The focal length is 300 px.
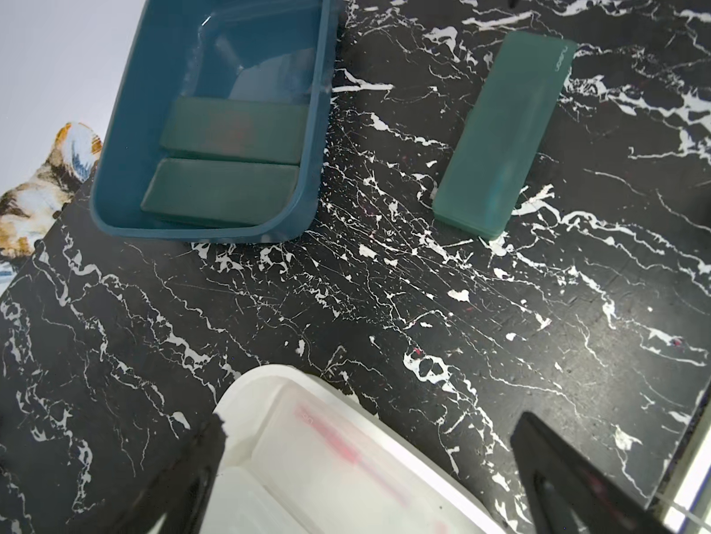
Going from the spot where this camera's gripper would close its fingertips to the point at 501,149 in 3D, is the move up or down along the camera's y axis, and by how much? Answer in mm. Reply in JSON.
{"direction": "up", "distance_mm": 151}

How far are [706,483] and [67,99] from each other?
0.769 meters

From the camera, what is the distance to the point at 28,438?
1.237 ft

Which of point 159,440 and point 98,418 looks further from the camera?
point 98,418

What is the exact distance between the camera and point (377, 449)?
252 millimetres

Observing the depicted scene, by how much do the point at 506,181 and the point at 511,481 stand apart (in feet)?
0.772

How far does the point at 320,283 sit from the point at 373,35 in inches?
11.62

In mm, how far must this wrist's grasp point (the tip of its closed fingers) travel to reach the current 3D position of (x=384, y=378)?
191

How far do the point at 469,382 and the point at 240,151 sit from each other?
0.319 meters

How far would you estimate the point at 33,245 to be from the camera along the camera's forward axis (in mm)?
473

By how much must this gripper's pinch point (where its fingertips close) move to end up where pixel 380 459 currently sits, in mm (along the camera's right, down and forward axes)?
(15, 101, 154)

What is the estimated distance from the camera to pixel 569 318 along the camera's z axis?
0.811ft

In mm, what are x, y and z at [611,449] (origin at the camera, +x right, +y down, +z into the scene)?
(198, 132, 222)

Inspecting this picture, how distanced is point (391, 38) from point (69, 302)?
0.512 meters

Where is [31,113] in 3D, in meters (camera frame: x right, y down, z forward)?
(-0.420, -0.188, 0.408)

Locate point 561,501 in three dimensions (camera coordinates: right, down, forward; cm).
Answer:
(5.6, 5.9, 7.9)

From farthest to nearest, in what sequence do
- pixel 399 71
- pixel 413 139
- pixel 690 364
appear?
1. pixel 399 71
2. pixel 413 139
3. pixel 690 364

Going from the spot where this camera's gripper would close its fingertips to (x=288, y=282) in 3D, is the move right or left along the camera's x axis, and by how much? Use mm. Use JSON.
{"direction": "left", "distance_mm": 77}

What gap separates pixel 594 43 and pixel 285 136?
334mm

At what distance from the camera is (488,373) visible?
0.840ft

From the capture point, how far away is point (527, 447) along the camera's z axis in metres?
0.092

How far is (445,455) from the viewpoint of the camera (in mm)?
253

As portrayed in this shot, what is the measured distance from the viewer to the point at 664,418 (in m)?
0.217

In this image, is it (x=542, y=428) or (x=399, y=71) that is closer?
(x=542, y=428)

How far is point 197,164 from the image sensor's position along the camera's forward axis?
0.346 meters

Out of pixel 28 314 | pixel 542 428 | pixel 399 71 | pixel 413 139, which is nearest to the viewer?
pixel 542 428

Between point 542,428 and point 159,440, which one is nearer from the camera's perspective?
point 542,428
